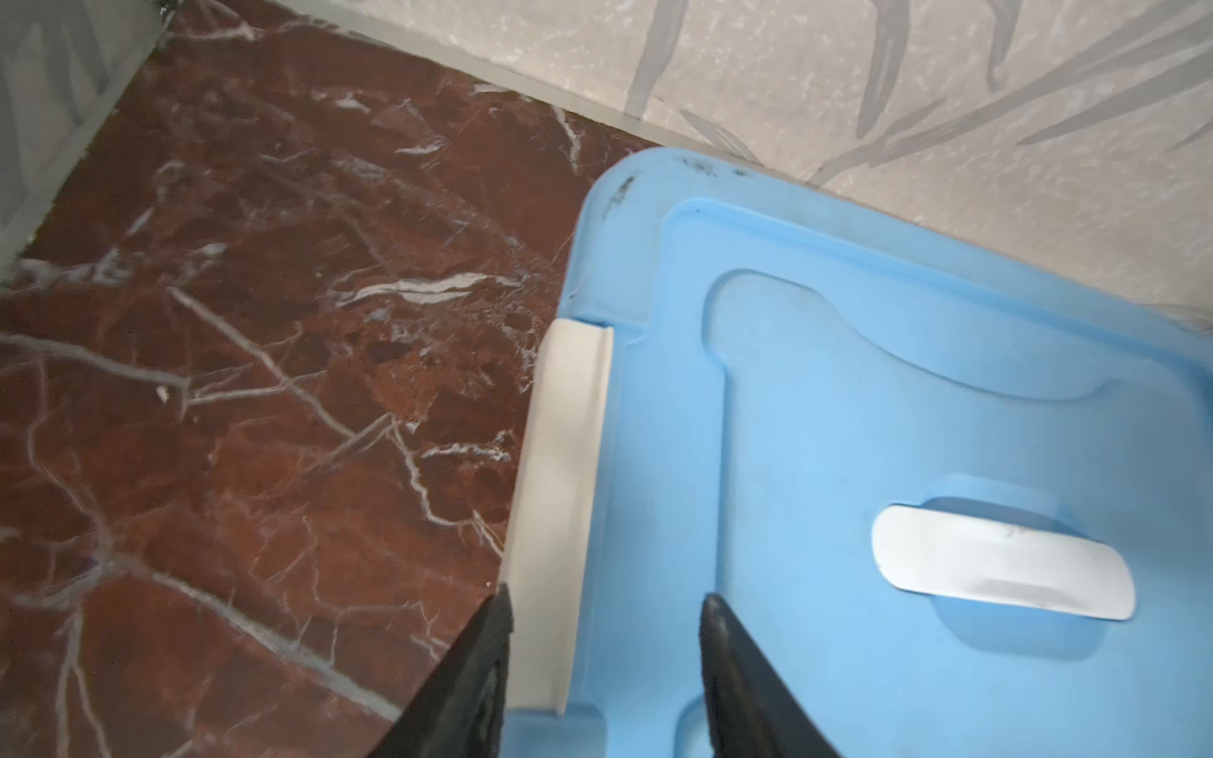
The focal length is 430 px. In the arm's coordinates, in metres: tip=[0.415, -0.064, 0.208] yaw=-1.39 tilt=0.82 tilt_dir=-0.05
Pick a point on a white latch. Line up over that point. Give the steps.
White latch: pixel (563, 491)
Going straight down, the gripper lands at: (584, 611)
Gap right in the image: about -0.006 m
Gap up in the image: about 0.028 m
Image right, in the arm's axes = (cos(yaw), sin(yaw)) = (cos(-1.39), sin(-1.39)) = (0.180, -0.984)
Image up, in the arm's axes = (-sin(yaw), cos(yaw)) = (0.984, 0.180)
Move = gap right * image right + gap up * image up = -0.006 * (0.180, -0.984) + 0.028 * (0.984, 0.180) = (0.026, 0.011) m
New position = tip + move = (0.415, -0.064) + (0.026, 0.011) = (0.441, -0.053) m
Distance to move = sqrt(0.026^2 + 0.011^2) = 0.028 m
Lined up before moving (within 0.02 m)? 0.028 >= 0.02, so no
